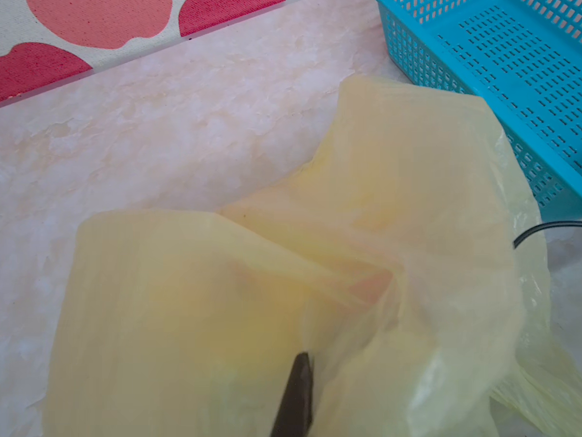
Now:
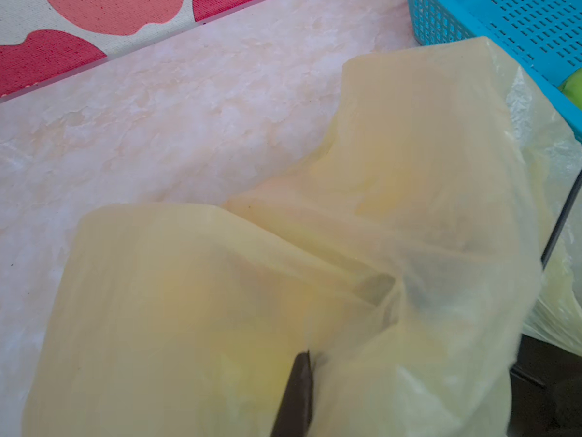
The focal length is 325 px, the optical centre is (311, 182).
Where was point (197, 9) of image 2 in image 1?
[183, 25]
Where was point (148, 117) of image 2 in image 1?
[134, 129]
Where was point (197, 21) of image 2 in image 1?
[183, 36]
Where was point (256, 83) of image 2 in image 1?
[241, 97]
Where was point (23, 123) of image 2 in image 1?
[7, 134]
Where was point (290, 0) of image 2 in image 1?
[273, 18]
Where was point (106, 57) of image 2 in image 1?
[91, 70]
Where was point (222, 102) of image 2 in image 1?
[208, 115]
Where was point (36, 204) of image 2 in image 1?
[20, 215]
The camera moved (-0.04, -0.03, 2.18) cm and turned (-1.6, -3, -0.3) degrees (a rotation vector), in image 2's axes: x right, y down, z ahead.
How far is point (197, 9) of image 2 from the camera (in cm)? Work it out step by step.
In image 1: (183, 25)
Lens distortion: small, but non-square pixels can throw off triangulation
Estimated depth ≈ 51.8 cm
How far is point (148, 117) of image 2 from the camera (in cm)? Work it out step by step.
In image 1: (134, 129)
Lens distortion: small
Without the rotation = (134, 129) rotated by (1.6, 3, 0.3) degrees = (155, 120)
Shift in x = 155 − 148 = 7 px, too small to triangulate
Estimated depth ≈ 43.0 cm
